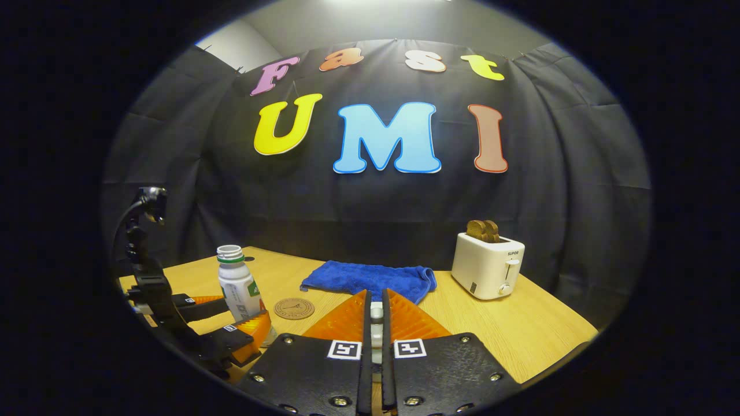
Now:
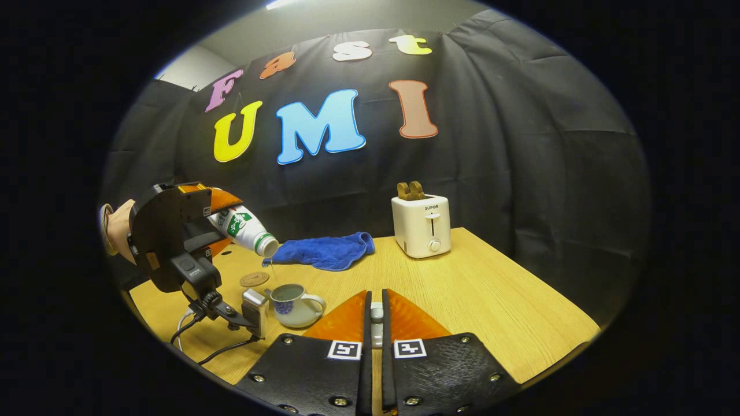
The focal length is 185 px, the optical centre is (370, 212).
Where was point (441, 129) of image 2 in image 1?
[510, 165]
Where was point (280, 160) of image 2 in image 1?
[336, 168]
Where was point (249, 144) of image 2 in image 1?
[300, 140]
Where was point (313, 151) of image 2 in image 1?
[379, 165]
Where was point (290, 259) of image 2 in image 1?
[339, 288]
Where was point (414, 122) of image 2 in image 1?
[488, 154]
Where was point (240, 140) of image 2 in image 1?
[290, 134]
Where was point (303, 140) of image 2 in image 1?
[369, 150]
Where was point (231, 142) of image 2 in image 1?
[278, 134]
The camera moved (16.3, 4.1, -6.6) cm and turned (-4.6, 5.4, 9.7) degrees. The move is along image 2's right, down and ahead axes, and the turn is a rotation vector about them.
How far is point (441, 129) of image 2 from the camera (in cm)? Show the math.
Same point in image 1: (510, 165)
Lens distortion: too large to triangulate
Depth ≈ 63.4 cm
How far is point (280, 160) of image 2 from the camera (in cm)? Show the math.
Same point in image 1: (336, 168)
Lens distortion: too large to triangulate
Depth ≈ 69.3 cm
